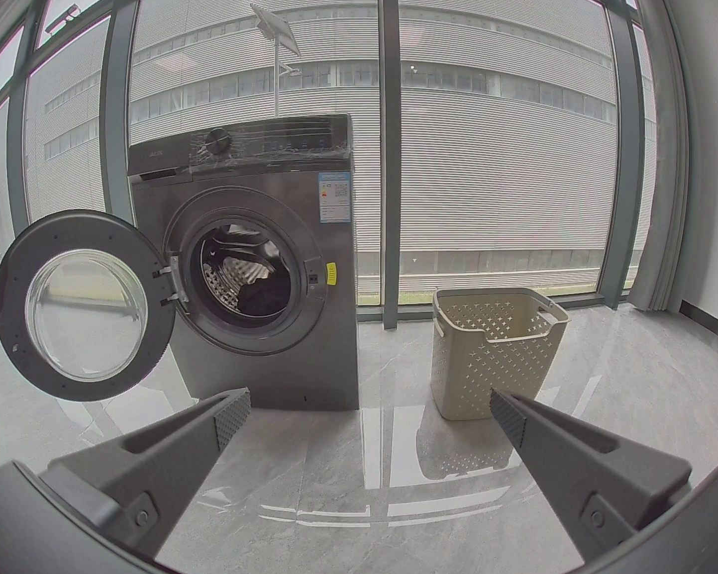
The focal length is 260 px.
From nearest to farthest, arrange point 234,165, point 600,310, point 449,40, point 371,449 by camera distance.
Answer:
point 234,165 < point 371,449 < point 449,40 < point 600,310

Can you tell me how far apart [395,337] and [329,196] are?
0.817m

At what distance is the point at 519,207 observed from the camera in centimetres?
115.2

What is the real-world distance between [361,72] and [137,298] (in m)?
1.211

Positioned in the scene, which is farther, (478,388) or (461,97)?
(461,97)

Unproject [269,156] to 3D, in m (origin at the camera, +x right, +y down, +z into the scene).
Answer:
(-0.190, -0.272, 0.487)

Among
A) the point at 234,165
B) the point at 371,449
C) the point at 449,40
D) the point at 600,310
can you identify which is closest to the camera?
the point at 234,165

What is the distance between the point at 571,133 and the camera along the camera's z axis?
0.983 meters

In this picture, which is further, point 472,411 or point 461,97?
point 461,97

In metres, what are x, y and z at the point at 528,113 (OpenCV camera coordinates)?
(0.839, -0.838, 0.958)

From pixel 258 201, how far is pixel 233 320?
346mm

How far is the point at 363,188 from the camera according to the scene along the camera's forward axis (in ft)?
3.728

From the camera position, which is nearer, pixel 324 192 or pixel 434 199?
pixel 324 192

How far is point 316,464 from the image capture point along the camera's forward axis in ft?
2.043

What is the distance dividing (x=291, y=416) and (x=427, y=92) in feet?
4.532

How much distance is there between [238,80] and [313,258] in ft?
3.510

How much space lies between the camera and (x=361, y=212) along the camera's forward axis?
3.868 feet

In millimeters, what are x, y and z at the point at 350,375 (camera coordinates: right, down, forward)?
(-24, 253, 724)

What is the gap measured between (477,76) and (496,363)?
1.216 metres

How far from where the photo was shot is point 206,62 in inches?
34.48

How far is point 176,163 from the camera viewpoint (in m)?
0.485

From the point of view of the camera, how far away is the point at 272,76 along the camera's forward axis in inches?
36.31

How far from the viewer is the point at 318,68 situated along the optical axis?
3.032ft
